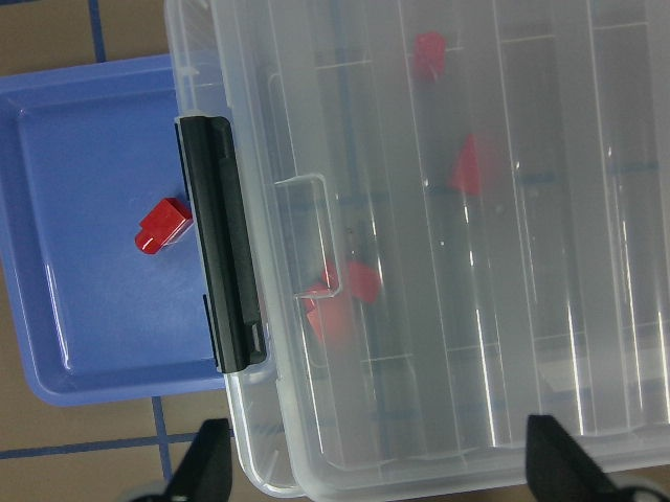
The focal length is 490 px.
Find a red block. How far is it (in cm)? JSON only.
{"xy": [169, 220], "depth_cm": 46.5}
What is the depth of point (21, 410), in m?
0.525
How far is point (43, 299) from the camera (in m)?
0.504
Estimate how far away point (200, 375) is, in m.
0.504
